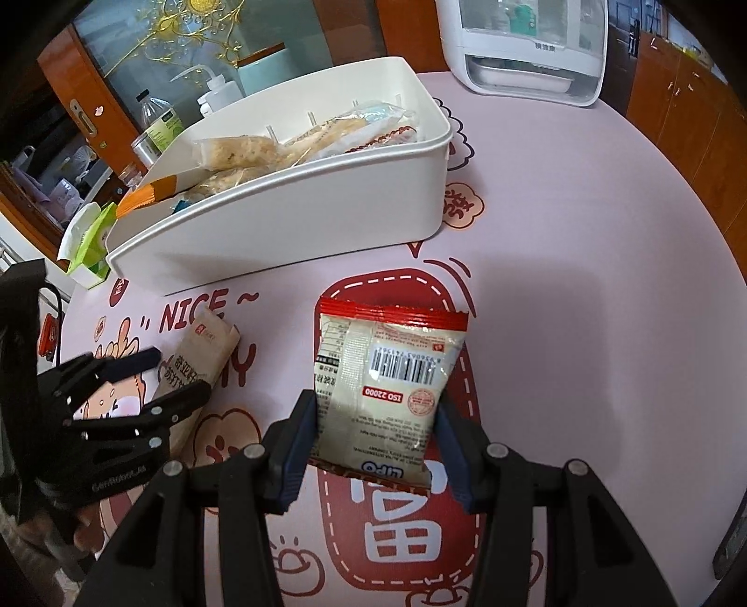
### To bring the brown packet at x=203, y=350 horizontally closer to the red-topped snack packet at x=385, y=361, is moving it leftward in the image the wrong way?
Yes.

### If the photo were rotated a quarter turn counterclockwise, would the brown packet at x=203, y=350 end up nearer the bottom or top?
Bottom.

